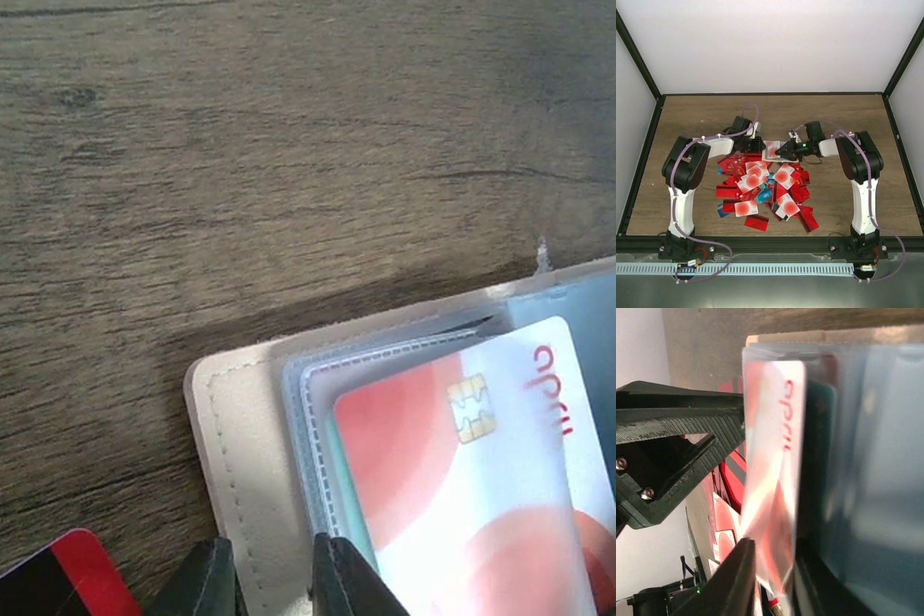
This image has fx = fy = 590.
end-effector offset to the white card at (488, 493): right: 4.0 cm, up: 0.4 cm, forward: 1.6 cm
in-plane offset from the gripper axis to the holder at (237, 432): left: 0.6 cm, up: 2.0 cm
the holder at (237, 432) forward distance from tips along the gripper's axis: 1.2 cm
